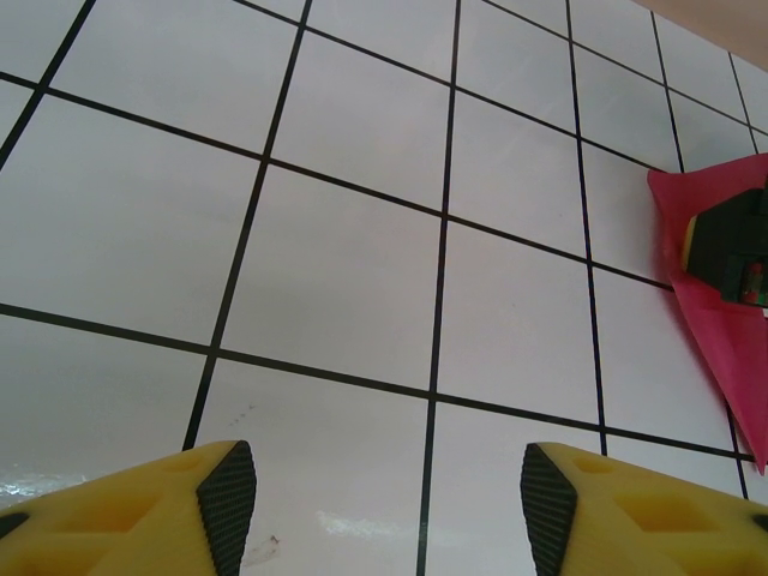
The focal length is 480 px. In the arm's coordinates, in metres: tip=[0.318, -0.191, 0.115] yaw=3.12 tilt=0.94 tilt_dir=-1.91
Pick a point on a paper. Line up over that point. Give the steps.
Paper: at (729, 330)
Where the gripper would land: (282, 480)
Gap right in the picture ≈ 0.276 m
Gap up in the picture ≈ 0.090 m
Picture right, in the arm's axes = (cos(yaw), sin(yaw)) = (cos(3.12), sin(3.12)) = (-1.000, 0.022)
Picture up, in the arm's axes = (-sin(yaw), cos(yaw)) = (-0.022, -1.000)
Move = gap right · picture right + gap up · picture up = 0.276 · (-1.000, 0.022) + 0.090 · (-0.022, -1.000) = (-0.278, -0.084) m
New position = tip + move = (0.318, -0.191) + (-0.278, -0.084) = (0.040, -0.275) m
Length of the move = √((-0.278)² + (-0.084)²) = 0.290 m
Already lined up (within 0.02 m)? 0.290 ≥ 0.02, so no
